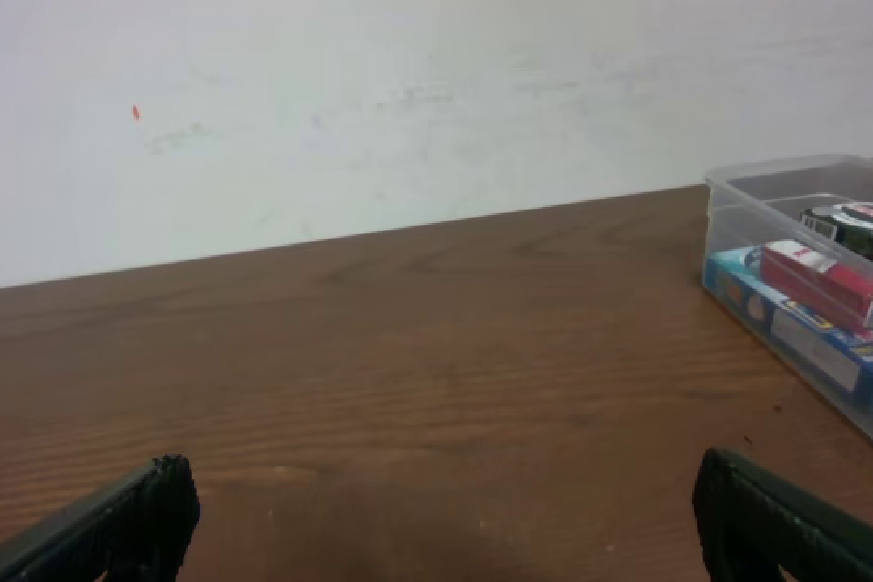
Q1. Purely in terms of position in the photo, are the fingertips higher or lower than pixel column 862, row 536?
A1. Higher.

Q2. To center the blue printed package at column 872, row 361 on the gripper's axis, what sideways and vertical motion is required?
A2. 26.1 centimetres to the right / 9.9 centimetres down.

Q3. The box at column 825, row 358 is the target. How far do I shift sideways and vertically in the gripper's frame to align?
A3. 25.0 centimetres to the right / 11.0 centimetres down.

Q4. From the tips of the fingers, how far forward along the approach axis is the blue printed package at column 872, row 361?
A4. ~18.7 centimetres.

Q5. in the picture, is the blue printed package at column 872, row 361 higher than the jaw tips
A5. Yes.

